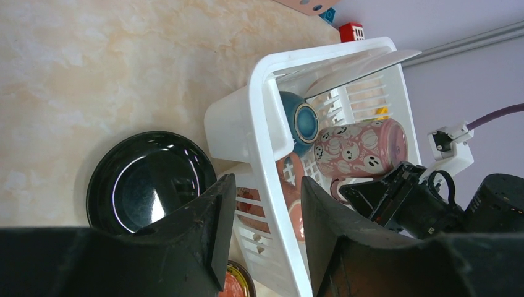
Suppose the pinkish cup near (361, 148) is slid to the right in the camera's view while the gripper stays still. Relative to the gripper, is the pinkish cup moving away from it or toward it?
away from it

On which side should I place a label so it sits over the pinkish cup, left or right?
right

